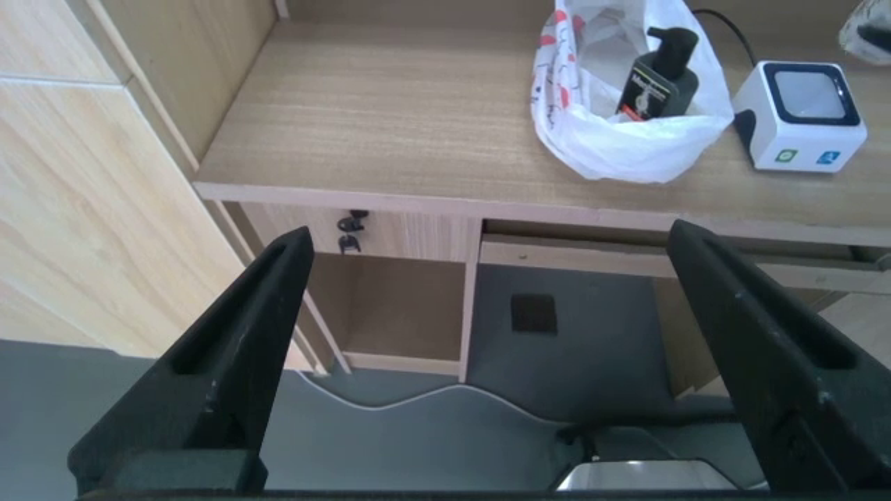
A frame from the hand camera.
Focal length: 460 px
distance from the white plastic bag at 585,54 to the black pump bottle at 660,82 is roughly 197 mm
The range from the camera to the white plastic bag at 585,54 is 607 mm.
